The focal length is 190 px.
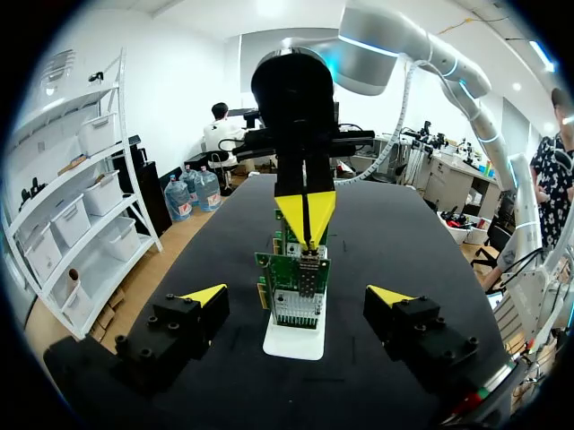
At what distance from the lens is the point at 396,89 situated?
2121 mm

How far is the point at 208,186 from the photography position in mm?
1811

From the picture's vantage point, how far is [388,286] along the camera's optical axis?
11.67 inches

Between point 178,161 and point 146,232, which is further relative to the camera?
point 178,161

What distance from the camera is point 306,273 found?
143 millimetres

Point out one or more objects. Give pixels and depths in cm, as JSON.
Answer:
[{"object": "white holder", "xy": [295, 340], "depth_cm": 21.7}]

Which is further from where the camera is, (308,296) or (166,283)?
(166,283)

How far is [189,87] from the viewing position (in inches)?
72.33

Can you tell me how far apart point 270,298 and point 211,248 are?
253 mm

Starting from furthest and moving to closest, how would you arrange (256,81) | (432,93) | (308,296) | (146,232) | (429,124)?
1. (432,93)
2. (429,124)
3. (146,232)
4. (308,296)
5. (256,81)

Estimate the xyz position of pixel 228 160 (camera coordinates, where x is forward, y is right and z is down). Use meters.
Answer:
(2.034, -0.787, -0.681)

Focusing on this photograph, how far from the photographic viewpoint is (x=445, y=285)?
0.277 meters

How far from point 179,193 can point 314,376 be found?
6.442 feet

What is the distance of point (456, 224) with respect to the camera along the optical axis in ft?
4.539

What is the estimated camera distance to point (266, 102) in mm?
145

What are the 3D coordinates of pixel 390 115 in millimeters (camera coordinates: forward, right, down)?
(2370, 1493, -1638)

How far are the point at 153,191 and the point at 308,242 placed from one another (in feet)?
6.143

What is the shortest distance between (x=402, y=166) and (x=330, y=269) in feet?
5.795
